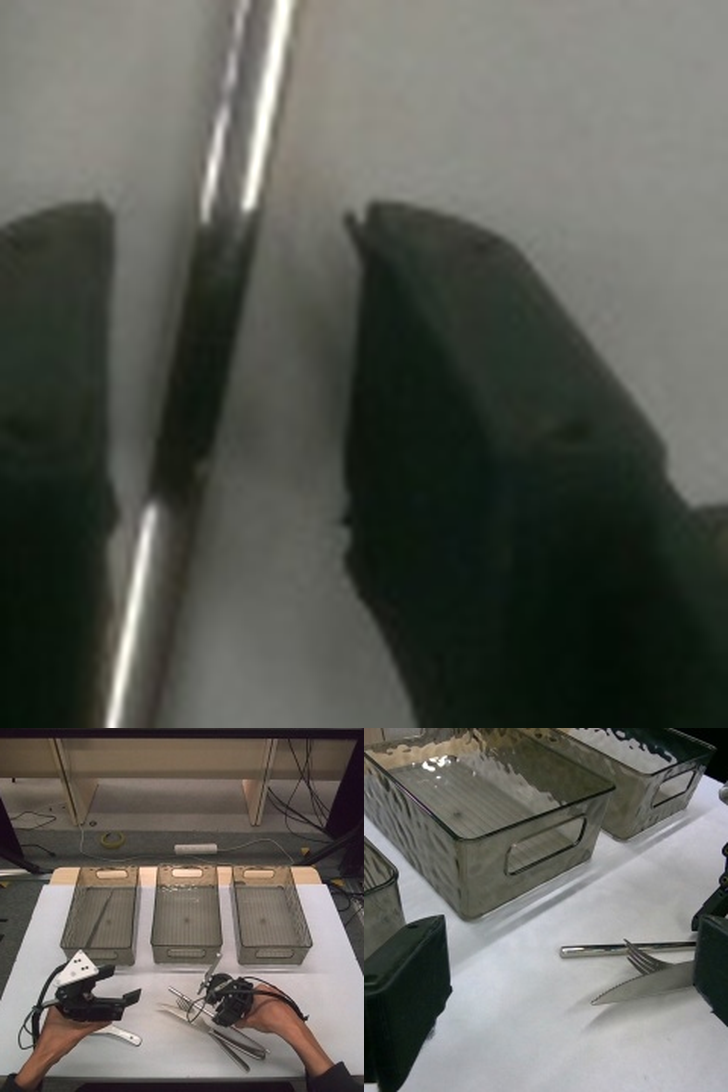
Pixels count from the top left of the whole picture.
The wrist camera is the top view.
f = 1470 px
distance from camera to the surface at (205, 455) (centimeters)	12
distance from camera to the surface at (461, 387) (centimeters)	8
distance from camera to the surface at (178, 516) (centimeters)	12
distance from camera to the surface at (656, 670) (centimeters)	7
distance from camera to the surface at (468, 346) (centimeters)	8
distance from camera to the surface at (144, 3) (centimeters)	11
